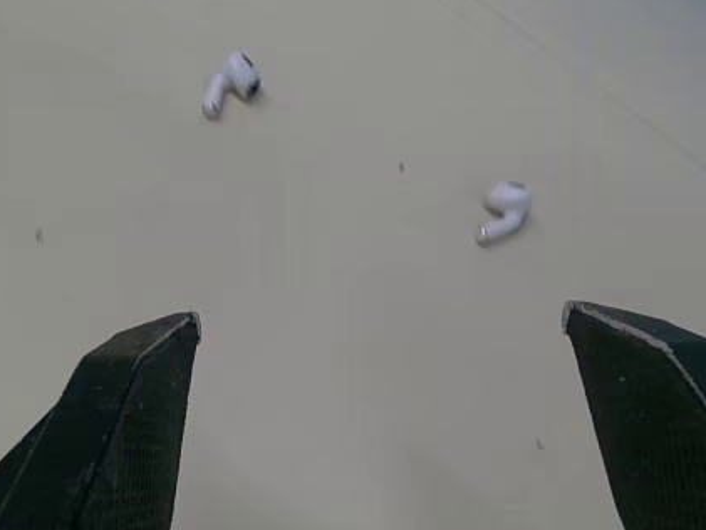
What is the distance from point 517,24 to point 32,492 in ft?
1.152

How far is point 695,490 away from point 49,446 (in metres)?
0.066

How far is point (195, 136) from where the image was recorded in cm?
24.3

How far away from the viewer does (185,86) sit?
257 mm

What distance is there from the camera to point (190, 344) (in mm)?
98

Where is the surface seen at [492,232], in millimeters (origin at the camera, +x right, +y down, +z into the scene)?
(52, -12, 247)

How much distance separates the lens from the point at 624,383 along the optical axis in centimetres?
8.5

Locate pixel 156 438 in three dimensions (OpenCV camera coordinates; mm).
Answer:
(-24, 21, 78)

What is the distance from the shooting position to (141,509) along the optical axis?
7.2 cm

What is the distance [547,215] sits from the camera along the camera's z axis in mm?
268

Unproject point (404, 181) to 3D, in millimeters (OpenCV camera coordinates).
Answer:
(20, -32, 259)

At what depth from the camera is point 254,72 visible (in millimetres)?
252

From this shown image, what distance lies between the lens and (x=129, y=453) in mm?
69

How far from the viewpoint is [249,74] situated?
249 mm
